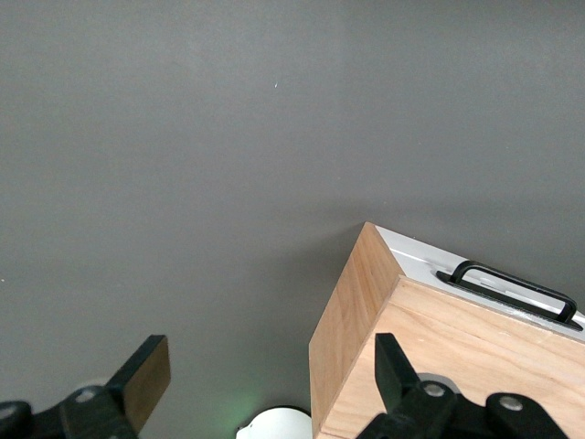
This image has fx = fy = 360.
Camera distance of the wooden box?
Depth: 15.9 in.
